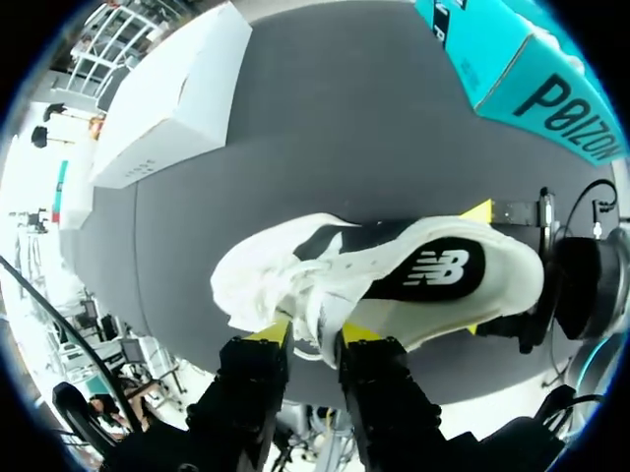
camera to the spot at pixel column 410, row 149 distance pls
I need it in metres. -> Around 0.188 metres.
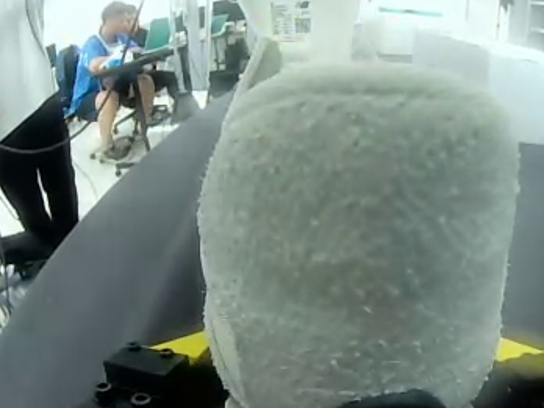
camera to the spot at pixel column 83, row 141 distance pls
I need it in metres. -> Around 3.131 metres.
